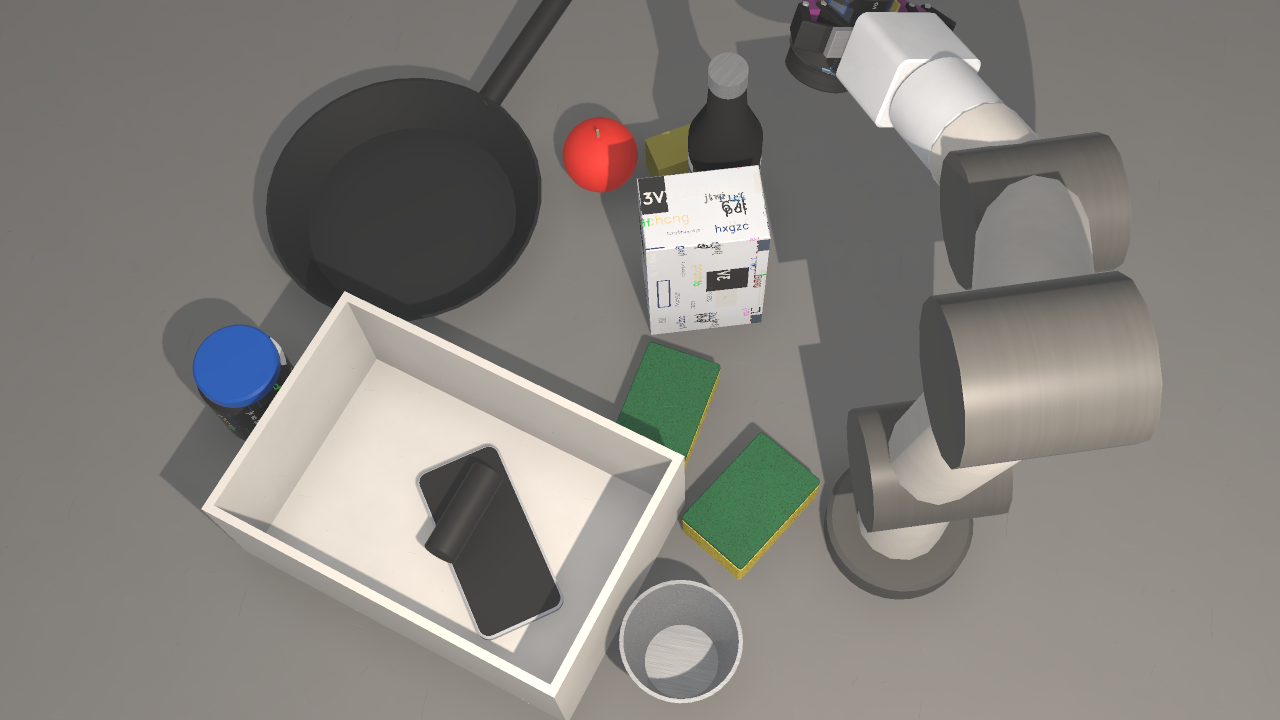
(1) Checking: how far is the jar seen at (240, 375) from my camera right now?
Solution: about 1.15 m
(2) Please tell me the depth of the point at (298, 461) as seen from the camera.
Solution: about 1.19 m
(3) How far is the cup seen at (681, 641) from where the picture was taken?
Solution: about 1.15 m
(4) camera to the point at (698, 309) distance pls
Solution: about 1.22 m
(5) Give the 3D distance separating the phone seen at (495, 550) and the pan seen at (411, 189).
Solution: about 0.35 m
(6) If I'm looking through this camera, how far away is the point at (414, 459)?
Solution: about 1.21 m
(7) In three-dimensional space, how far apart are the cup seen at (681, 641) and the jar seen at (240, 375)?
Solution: about 0.41 m
